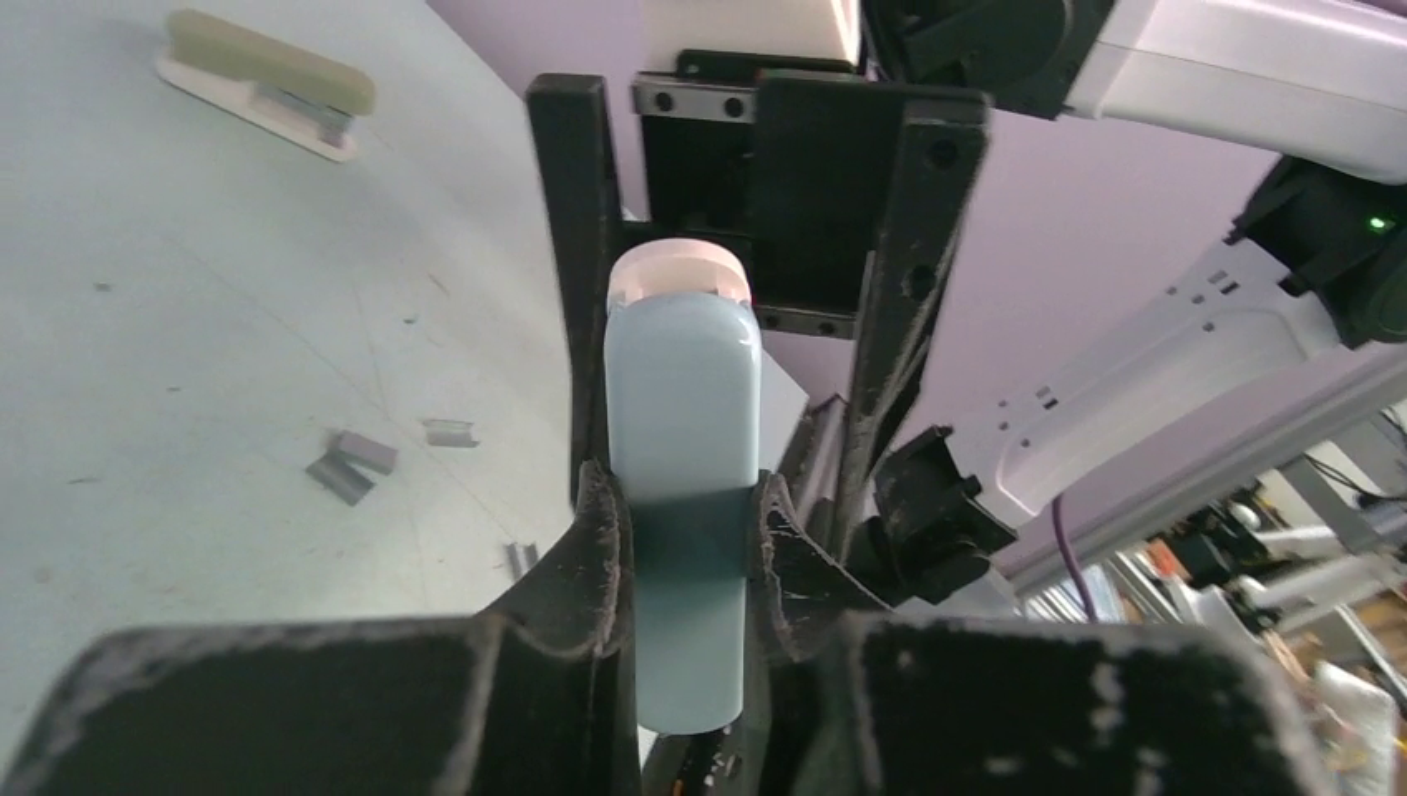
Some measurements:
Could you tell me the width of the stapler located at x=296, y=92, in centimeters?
5.0 cm
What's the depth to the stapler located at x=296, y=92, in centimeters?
42.3 cm
